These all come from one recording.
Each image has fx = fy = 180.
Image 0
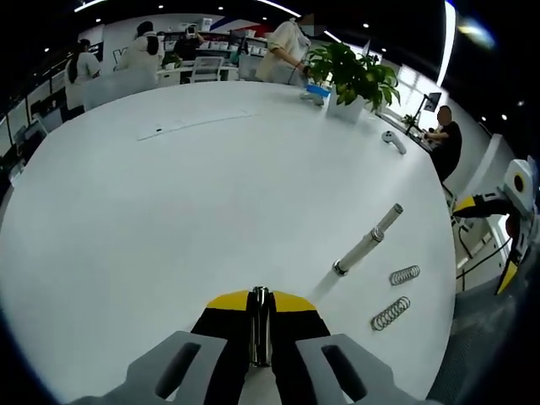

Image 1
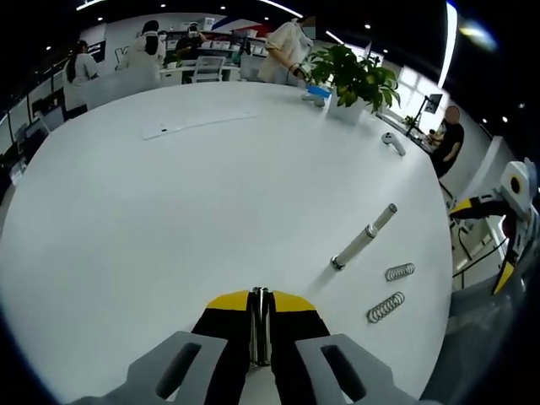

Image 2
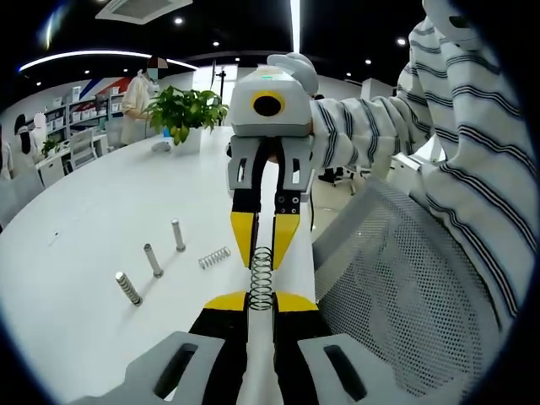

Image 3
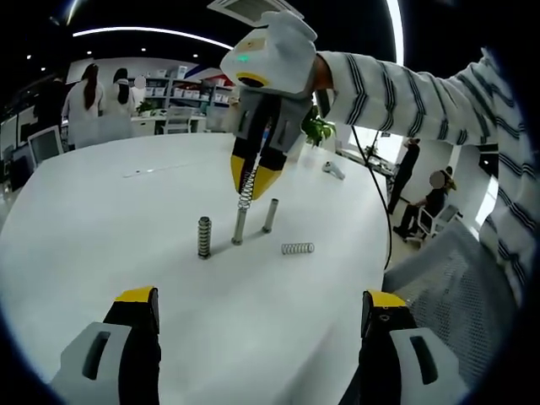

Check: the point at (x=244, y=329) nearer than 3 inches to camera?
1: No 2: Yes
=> 1
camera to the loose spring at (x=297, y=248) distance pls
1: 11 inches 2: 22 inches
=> 1
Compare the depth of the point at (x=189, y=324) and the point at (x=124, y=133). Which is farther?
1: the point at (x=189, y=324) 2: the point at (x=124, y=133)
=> 2
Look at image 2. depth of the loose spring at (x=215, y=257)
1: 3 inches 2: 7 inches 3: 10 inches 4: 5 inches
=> 3
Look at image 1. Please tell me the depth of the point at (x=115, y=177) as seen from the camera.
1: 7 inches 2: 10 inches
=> 1
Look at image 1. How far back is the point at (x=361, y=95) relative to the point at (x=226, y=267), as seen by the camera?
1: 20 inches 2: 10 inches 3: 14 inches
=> 3
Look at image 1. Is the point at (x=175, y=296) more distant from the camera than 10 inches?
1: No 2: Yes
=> 1
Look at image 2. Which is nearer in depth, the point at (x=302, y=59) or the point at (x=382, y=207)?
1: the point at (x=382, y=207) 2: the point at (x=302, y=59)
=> 2
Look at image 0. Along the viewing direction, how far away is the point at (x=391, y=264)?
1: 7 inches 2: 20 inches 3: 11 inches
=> 1
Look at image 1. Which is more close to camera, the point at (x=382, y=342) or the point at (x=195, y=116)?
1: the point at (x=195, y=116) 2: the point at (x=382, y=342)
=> 2
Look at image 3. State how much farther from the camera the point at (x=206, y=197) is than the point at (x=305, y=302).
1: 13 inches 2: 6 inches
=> 2
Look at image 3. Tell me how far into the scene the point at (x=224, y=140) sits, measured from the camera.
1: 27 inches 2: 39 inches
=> 2
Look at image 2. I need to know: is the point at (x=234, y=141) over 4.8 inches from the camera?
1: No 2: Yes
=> 2
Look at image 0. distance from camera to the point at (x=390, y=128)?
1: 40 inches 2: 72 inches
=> 1
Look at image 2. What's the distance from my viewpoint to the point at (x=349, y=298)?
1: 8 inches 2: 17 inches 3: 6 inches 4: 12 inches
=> 1
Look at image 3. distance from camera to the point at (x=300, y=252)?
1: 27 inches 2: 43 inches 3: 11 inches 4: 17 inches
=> 3
